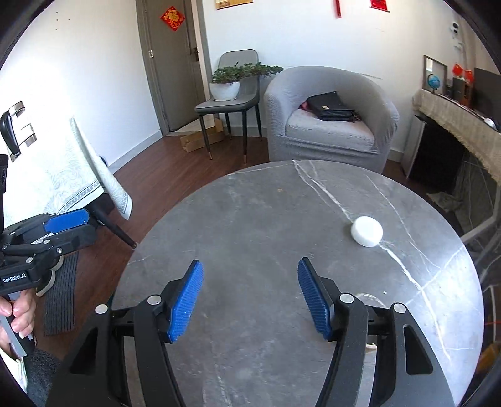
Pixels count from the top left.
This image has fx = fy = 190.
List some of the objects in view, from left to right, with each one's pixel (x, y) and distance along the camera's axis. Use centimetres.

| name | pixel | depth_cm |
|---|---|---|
| cardboard box | [194, 141] | 158.1 |
| potted green plant | [224, 85] | 109.6 |
| white round object | [226, 91] | 114.4 |
| gray chair | [248, 97] | 120.8 |
| gray chair | [293, 132] | 91.1 |
| black bag | [328, 106] | 96.2 |
| white round object | [366, 231] | 19.0 |

